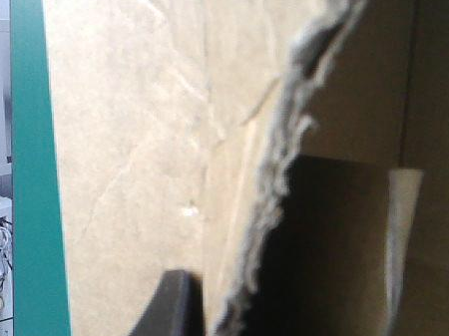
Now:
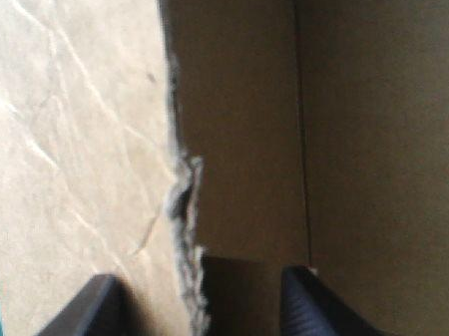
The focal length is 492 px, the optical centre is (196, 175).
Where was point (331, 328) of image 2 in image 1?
on the gripper
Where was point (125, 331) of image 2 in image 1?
on the gripper
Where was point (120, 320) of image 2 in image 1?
on the gripper
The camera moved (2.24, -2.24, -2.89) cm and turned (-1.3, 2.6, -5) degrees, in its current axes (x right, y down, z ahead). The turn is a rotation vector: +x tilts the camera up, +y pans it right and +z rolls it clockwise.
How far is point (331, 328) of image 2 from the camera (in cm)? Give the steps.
In image 1: it moves with the camera, so can't triangulate
Estimated depth: about 8.6 cm
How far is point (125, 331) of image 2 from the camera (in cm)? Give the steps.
In image 1: it moves with the camera, so can't triangulate
Estimated depth: about 11.6 cm
